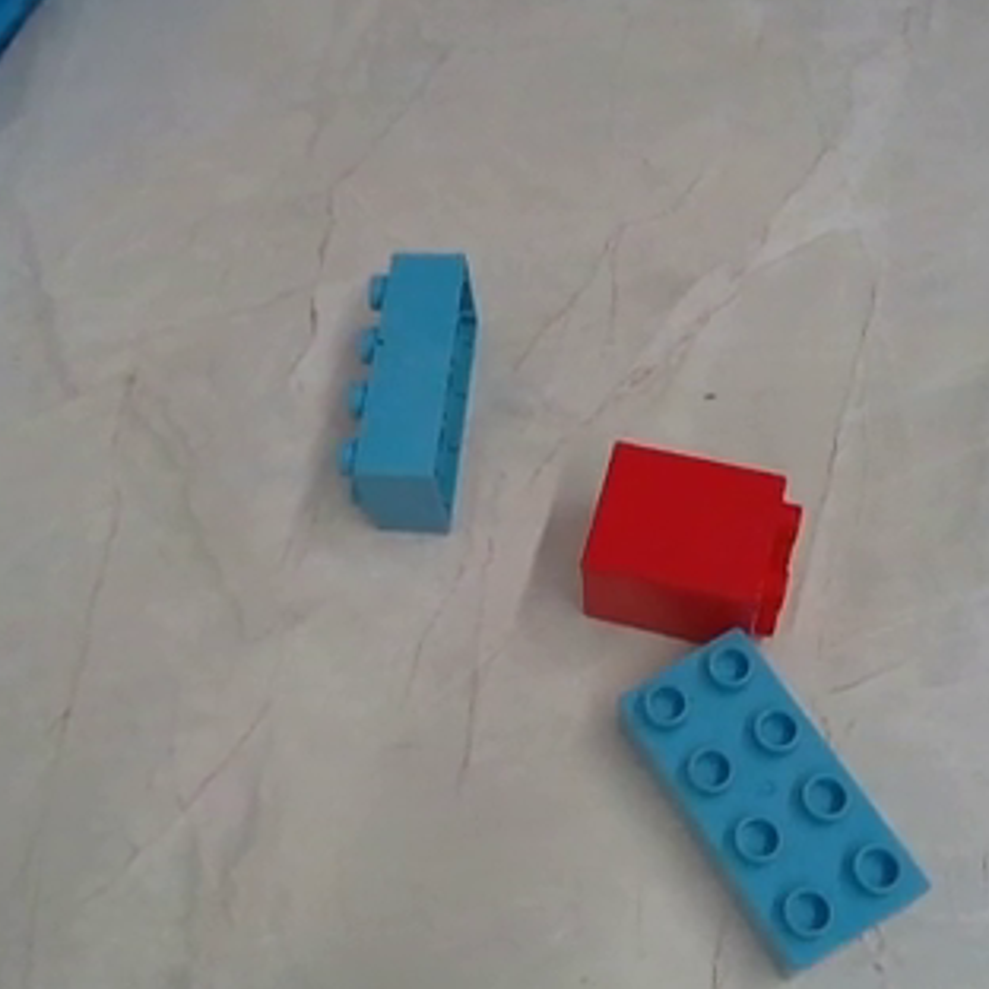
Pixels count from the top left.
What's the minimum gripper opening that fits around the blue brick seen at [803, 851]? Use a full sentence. The span of the blue brick seen at [803, 851] from edge to edge is 3.2 cm.
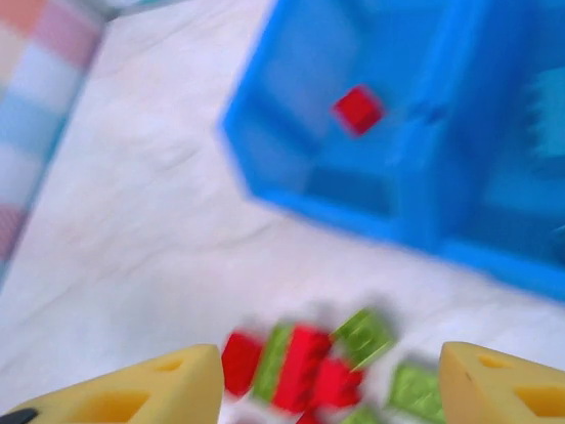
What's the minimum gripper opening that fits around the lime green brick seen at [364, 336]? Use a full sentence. The span of the lime green brick seen at [364, 336] from edge to edge is 3.5 cm.
